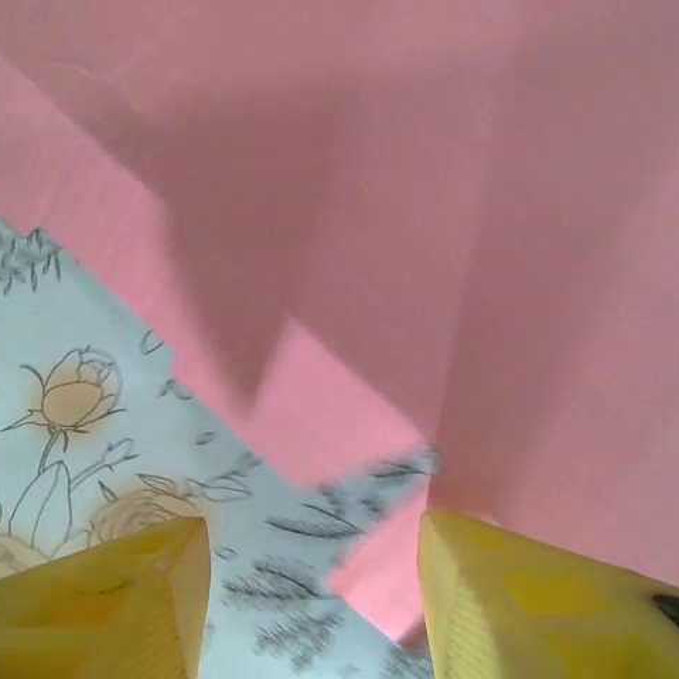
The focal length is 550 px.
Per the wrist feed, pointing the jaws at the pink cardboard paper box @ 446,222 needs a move up.
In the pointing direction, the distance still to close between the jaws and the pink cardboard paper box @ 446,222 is 6.2 cm.
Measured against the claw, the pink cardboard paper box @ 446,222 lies right.
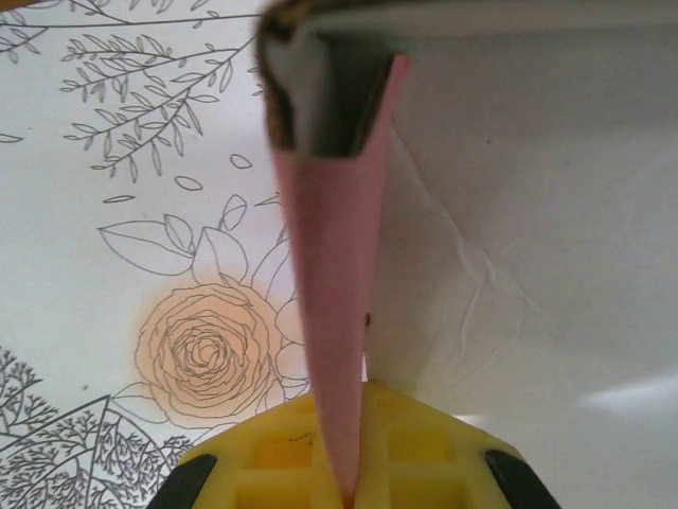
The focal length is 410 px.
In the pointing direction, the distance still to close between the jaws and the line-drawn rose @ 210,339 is 2.5 cm.
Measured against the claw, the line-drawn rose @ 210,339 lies left.
